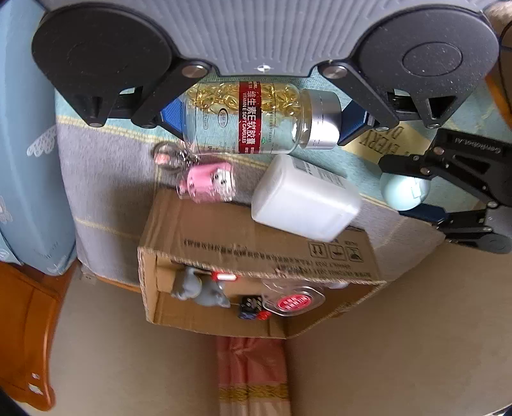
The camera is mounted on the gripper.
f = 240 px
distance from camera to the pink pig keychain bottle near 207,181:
195 mm
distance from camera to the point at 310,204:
195 mm
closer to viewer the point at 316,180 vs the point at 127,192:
the point at 316,180
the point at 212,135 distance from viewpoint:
118 mm
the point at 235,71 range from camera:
58 mm
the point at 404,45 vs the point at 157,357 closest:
the point at 404,45
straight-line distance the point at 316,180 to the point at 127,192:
194 mm
